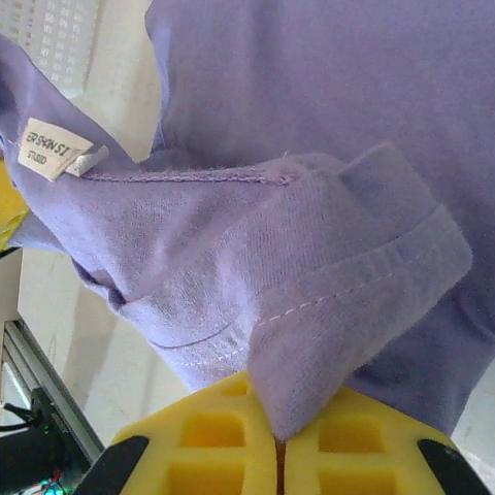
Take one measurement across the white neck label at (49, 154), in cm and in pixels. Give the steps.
Real size ≈ 1.7 cm
Opposite edges: (40, 173), (63, 128)
Size in the image = sqrt((63 - 40)^2 + (173 - 128)^2) = 51 px
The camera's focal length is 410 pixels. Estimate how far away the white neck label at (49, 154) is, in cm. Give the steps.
Depth = focal length * real size / size in the image = 410 * 1.7 / 51 = 13.7 cm
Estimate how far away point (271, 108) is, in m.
0.215
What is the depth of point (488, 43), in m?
0.146
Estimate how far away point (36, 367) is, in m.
0.556
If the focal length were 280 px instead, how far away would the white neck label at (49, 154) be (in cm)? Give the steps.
Depth = focal length * real size / size in the image = 280 * 1.7 / 51 = 9.3 cm
